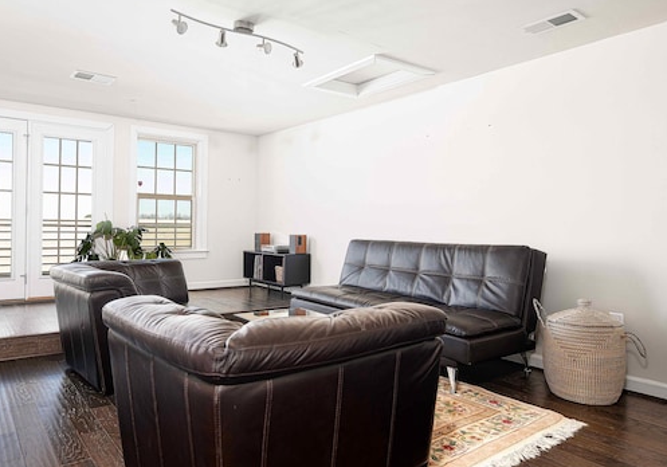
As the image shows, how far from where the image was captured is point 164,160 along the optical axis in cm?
653

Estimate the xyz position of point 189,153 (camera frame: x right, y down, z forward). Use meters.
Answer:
(-2.13, -1.18, 6.79)

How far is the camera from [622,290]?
3.38 m

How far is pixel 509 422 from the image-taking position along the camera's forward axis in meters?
2.66

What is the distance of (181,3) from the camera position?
288 centimetres

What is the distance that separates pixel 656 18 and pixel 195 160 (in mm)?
5521

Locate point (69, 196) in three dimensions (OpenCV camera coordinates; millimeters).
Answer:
(-3324, -462, 5660)

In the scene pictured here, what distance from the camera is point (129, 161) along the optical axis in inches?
240

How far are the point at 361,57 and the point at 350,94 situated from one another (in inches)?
42.0

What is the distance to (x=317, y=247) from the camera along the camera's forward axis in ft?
20.2

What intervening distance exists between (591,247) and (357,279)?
2.04 metres

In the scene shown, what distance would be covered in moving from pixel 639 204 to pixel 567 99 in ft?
3.16

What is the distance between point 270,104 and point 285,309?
2348 millimetres

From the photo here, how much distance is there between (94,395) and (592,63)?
4.18 m

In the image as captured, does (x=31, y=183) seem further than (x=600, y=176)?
Yes

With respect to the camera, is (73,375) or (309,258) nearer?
(73,375)

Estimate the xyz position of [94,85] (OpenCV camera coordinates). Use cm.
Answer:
(-242, -150, 460)

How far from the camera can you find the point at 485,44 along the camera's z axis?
3.59 meters

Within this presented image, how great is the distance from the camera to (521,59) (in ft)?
12.8

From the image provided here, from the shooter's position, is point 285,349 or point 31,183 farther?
point 31,183

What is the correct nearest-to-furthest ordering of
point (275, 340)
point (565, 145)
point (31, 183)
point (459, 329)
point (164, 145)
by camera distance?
1. point (275, 340)
2. point (459, 329)
3. point (565, 145)
4. point (31, 183)
5. point (164, 145)

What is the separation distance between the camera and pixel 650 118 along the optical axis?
10.8 feet

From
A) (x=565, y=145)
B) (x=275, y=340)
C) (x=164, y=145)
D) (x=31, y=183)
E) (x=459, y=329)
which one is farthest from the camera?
(x=164, y=145)
